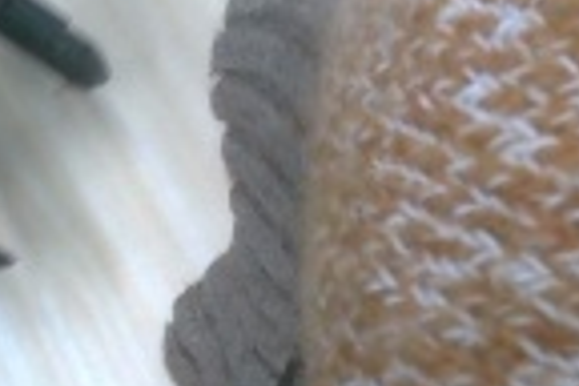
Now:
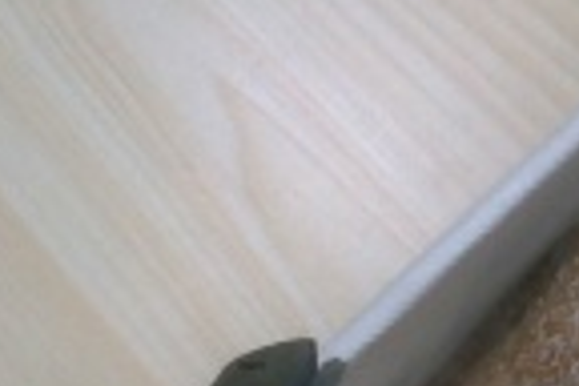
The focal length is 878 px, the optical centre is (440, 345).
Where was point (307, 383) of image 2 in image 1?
on the gripper
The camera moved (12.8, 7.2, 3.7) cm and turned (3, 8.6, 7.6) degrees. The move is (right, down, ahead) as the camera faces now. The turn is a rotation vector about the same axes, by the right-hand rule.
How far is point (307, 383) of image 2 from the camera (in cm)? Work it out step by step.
Same point in image 1: it moves with the camera, so can't triangulate
Depth: about 9.7 cm
